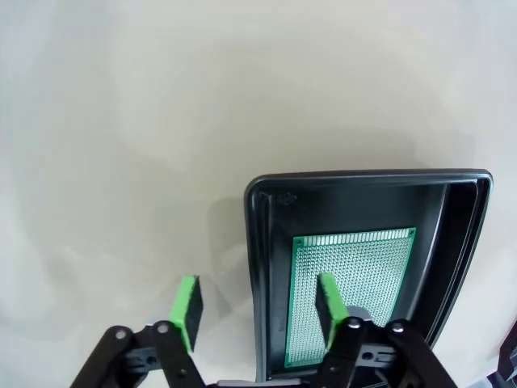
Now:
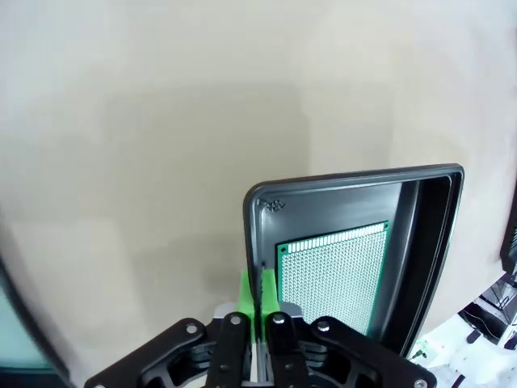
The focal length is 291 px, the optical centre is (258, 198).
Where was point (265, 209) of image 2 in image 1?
moved
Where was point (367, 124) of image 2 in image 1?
[136, 201]
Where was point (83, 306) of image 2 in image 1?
out of view
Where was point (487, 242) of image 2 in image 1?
[473, 344]
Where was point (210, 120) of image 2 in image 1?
out of view
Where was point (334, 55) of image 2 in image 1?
[66, 103]
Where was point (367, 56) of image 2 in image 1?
[124, 89]
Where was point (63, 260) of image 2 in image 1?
out of view
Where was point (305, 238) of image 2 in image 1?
moved
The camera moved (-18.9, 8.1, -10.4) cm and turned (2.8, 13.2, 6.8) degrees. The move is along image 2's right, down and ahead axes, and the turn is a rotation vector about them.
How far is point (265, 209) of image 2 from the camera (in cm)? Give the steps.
Same point in image 1: it moved, so can't triangulate
Depth ≈ 13.9 cm
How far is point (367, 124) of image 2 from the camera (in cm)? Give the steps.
Same point in image 1: (136, 201)
Lens distortion: too large to triangulate
Depth ≈ 23.1 cm
